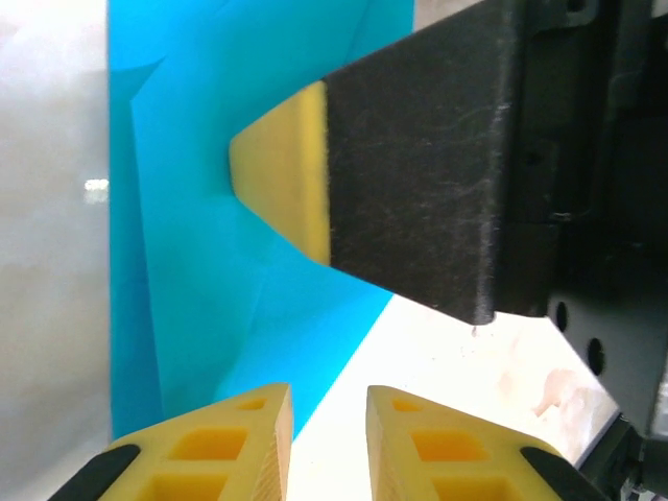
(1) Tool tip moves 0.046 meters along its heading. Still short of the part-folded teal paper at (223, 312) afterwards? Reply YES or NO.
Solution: NO
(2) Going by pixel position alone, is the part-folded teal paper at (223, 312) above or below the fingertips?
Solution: Above
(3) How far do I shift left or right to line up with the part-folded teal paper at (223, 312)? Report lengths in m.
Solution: Left 0.029 meters
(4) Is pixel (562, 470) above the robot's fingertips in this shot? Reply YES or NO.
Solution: NO
